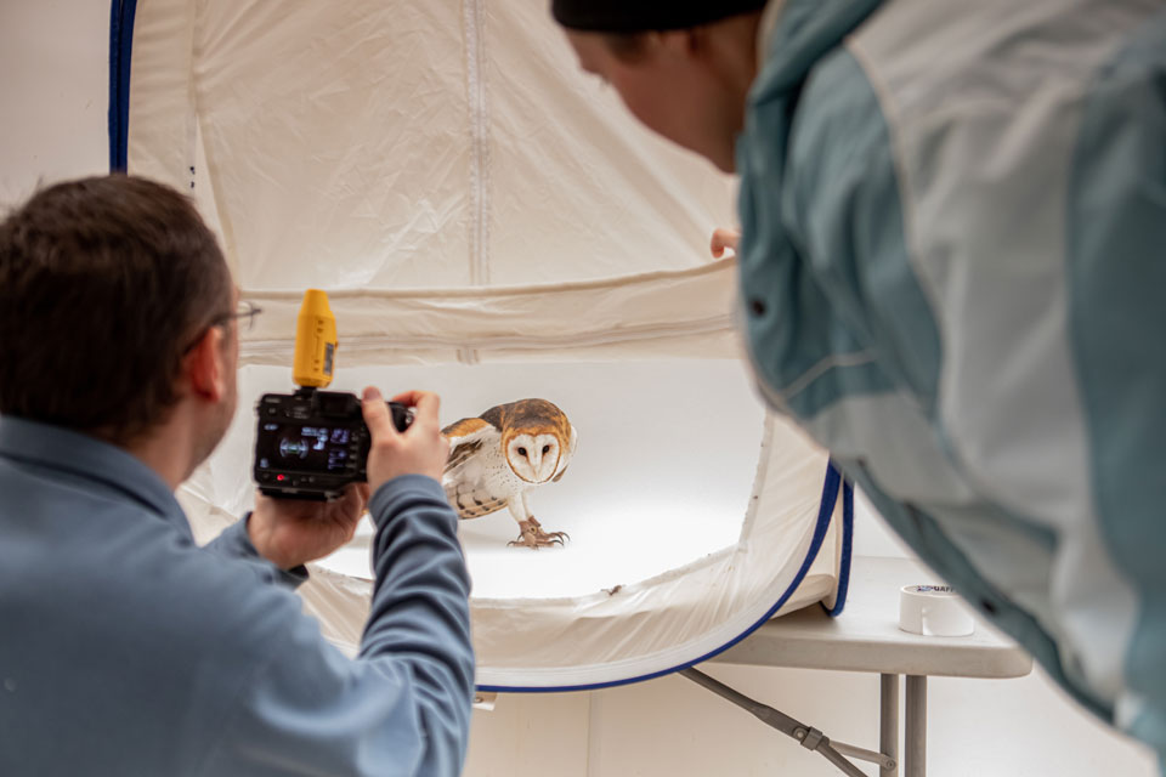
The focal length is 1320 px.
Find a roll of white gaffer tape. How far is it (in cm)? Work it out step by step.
Position in the image: (933, 611)
Edge pixels: (899, 601), (974, 623)
Size in the image = sqrt((974 - 899)^2 + (623 - 601)^2) = 78 px
Real size: about 9.7 cm
Depth = focal length * real size / size in the image = 1320 * 9.7 / 78 = 164.2 cm
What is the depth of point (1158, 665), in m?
0.682
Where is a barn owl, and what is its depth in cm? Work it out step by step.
Position in the image: (508, 463)
Edge pixels: (476, 517), (543, 400)
Size in the image = sqrt((543 - 476)^2 + (517 - 400)^2) = 135 px
Real size: about 21.2 cm
Depth = focal length * real size / size in the image = 1320 * 21.2 / 135 = 207.3 cm
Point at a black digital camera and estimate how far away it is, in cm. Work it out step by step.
Position in the image: (313, 442)
Edge pixels: (255, 463), (411, 409)
Size in the image = sqrt((411 - 255)^2 + (463 - 409)^2) = 165 px
Real size: about 14.9 cm
Depth = focal length * real size / size in the image = 1320 * 14.9 / 165 = 119.2 cm
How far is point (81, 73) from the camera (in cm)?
243.1
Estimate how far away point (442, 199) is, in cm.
178.9
